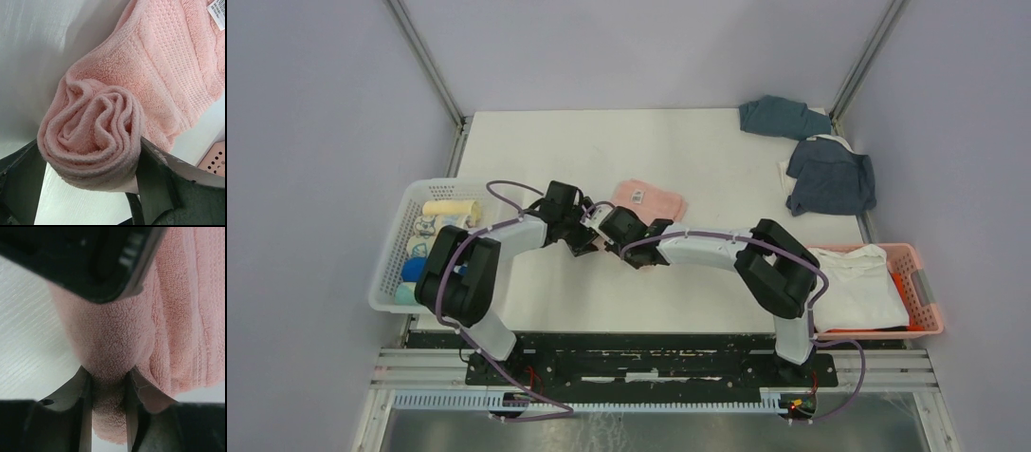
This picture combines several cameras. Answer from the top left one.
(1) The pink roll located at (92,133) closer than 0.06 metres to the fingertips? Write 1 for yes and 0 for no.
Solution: 1
